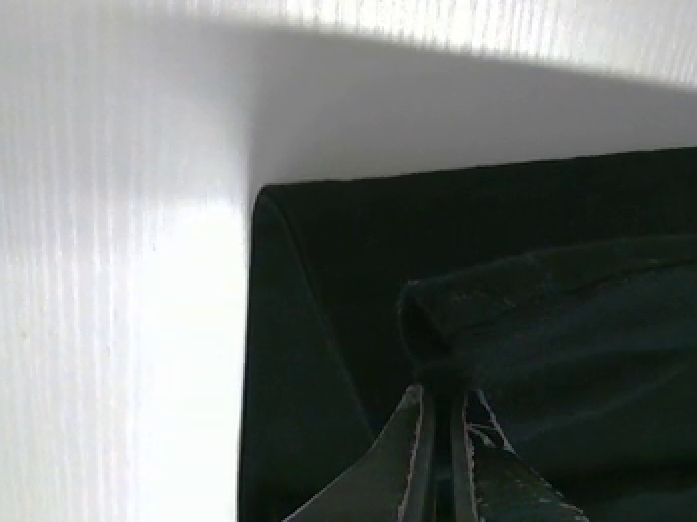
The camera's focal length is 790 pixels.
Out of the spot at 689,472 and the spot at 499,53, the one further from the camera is the spot at 689,472.
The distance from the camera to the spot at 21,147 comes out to 0.240 m.
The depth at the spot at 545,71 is 0.257 m.
